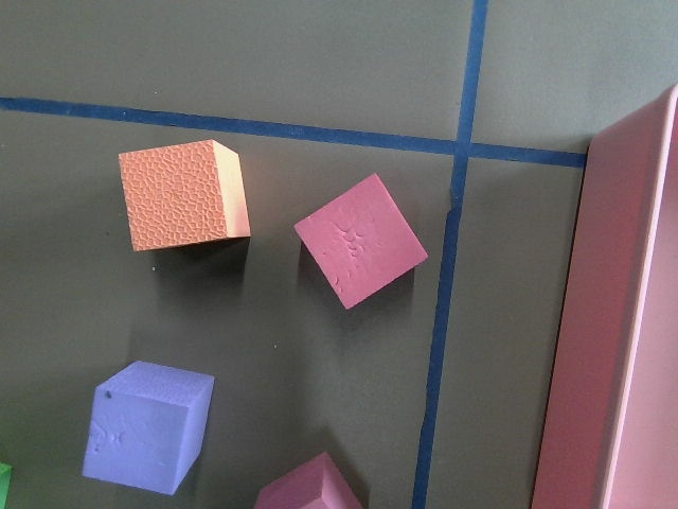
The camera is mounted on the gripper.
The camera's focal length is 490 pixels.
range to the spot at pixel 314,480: 0.33 m
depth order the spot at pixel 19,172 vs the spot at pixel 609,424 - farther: the spot at pixel 19,172
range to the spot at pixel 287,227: 0.36 m
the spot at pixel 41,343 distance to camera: 0.37 m
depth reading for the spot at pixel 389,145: 0.35 m
